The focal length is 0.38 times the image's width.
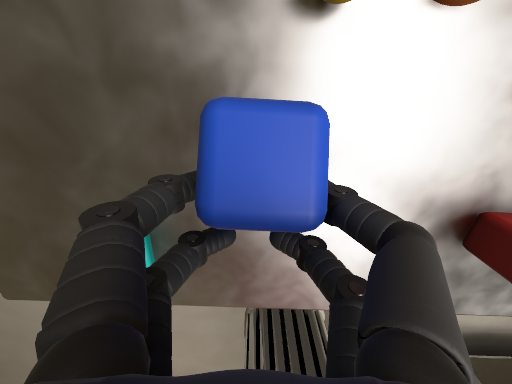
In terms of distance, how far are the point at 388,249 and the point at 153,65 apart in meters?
0.223

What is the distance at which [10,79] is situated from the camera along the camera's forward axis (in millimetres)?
193

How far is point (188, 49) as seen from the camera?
183 mm

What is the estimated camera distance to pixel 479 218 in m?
0.247

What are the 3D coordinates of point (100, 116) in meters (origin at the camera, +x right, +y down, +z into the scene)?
(-0.153, -0.074, 0.207)

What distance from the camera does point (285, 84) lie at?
19.4 cm

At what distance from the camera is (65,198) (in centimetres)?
24.6

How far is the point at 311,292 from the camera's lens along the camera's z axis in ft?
1.027

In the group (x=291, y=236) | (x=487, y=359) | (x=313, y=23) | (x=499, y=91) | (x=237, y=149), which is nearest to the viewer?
(x=237, y=149)

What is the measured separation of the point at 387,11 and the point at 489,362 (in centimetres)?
236.8

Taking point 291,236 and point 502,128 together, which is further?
point 502,128

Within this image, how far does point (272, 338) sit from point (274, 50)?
678mm

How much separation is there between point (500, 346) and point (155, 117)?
3073 millimetres

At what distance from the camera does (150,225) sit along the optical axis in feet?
0.279

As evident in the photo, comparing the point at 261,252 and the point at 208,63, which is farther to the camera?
the point at 261,252

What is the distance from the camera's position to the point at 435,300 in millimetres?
47

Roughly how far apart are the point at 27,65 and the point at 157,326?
0.259 m

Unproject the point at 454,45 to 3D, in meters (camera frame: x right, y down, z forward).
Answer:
(0.171, -0.126, 0.181)

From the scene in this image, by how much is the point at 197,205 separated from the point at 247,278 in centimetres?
25.0

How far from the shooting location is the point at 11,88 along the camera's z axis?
196 mm

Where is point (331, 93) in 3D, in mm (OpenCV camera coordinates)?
(71, -93, 198)

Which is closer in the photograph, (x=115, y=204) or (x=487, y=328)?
(x=115, y=204)

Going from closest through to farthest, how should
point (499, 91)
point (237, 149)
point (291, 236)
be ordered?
point (237, 149), point (291, 236), point (499, 91)
